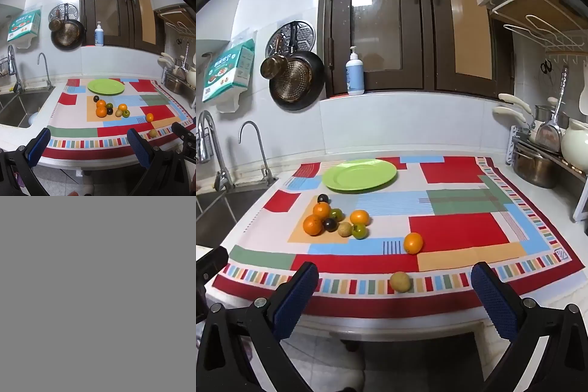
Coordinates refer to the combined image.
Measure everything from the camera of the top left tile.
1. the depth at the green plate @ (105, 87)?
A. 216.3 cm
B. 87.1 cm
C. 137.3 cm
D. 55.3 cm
D
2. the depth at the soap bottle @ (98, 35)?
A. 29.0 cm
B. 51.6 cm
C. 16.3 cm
B
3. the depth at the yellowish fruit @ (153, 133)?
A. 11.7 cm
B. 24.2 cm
B
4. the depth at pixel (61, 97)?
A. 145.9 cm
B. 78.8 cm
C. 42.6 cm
C
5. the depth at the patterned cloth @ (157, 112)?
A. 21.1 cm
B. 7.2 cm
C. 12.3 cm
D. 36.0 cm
D
